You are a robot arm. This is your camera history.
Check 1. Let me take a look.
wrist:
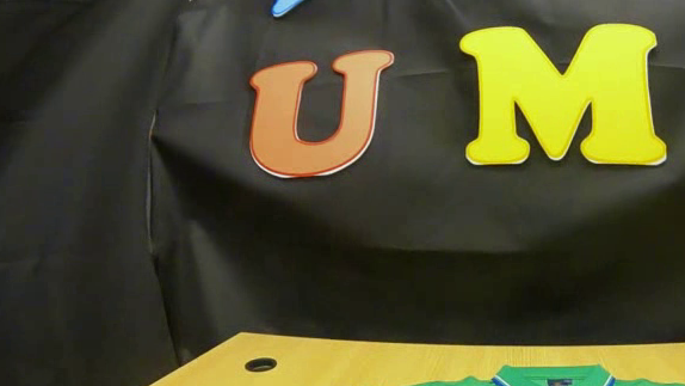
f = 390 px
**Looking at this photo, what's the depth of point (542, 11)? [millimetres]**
558

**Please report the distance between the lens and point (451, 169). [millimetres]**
643

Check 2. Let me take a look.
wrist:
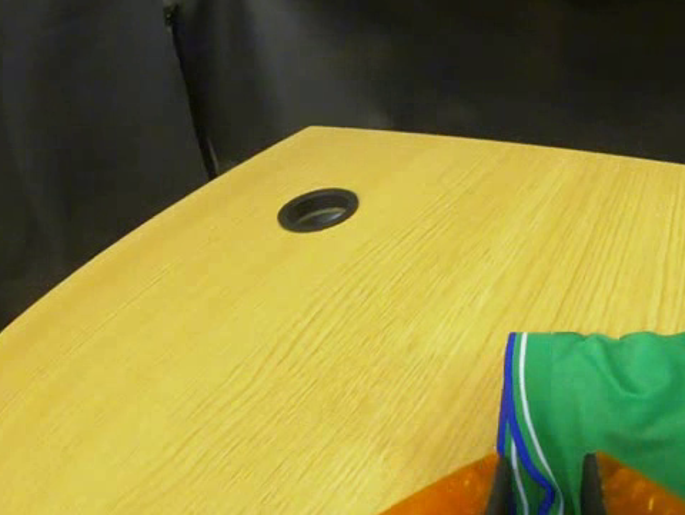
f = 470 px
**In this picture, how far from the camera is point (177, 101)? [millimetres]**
576

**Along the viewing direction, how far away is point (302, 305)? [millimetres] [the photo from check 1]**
748

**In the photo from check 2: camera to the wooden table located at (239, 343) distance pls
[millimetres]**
217

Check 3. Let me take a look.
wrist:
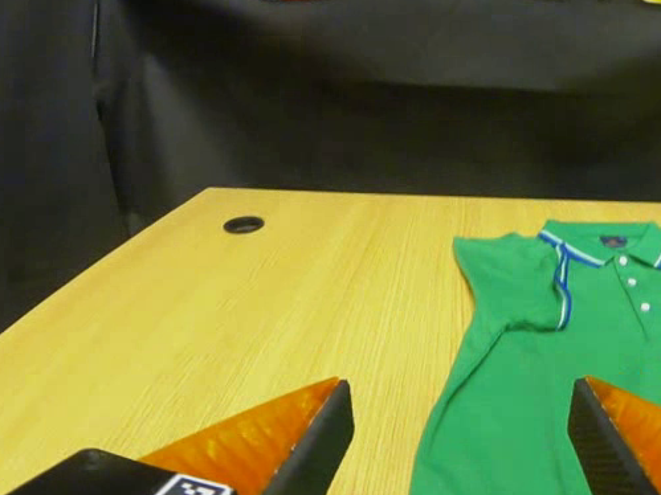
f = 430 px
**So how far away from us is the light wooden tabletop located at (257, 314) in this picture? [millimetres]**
385

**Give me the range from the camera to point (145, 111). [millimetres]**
707

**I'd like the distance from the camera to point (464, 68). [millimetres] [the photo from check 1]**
647

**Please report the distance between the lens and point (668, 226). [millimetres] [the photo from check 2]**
198

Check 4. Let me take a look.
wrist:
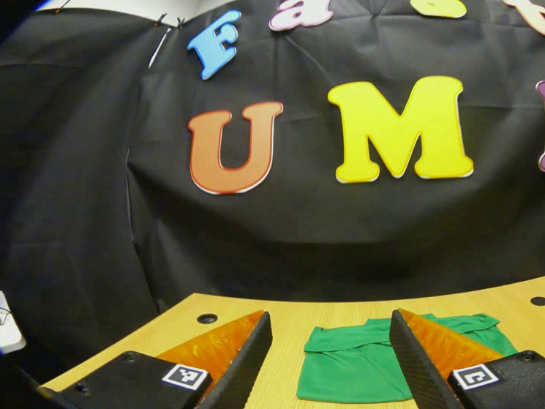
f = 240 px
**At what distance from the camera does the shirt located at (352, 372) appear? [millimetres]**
269

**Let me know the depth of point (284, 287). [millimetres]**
586

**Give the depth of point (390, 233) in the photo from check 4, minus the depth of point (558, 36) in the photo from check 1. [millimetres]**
-74

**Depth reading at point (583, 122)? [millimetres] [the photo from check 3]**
503

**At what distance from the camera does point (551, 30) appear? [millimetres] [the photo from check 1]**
551

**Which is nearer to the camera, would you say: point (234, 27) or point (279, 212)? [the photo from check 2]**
point (279, 212)

